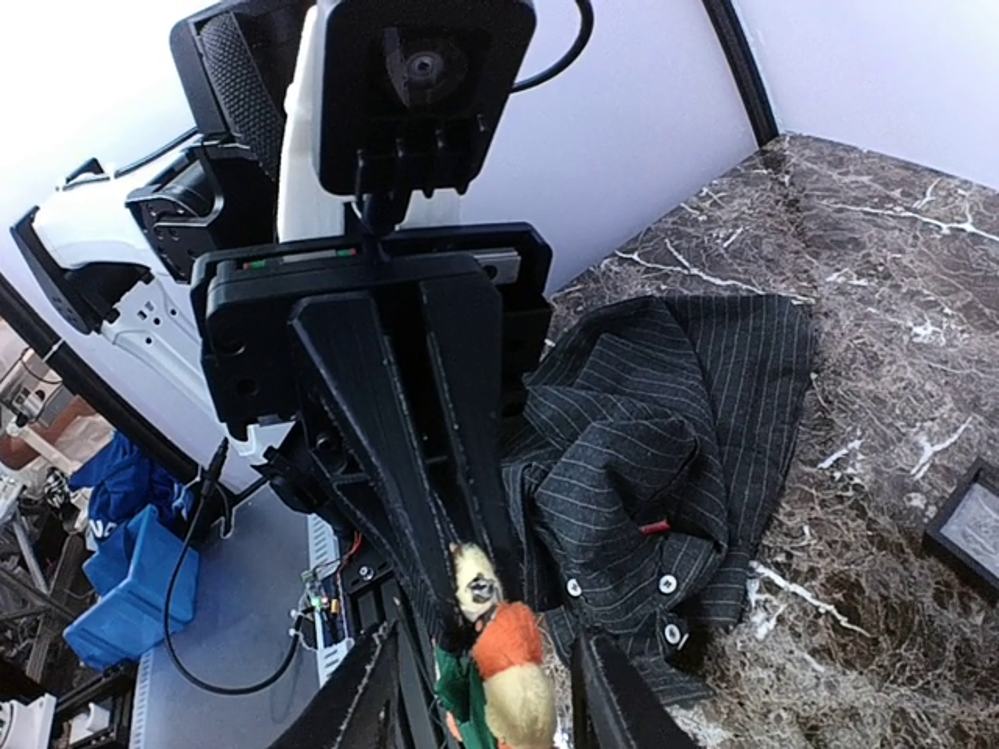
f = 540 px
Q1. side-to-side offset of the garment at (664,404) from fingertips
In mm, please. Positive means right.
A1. 137

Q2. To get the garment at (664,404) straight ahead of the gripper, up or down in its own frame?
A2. down

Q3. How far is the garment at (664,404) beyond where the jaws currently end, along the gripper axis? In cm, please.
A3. 29.0

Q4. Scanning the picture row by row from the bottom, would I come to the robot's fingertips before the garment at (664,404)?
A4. yes

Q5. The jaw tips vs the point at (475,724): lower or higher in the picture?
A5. higher

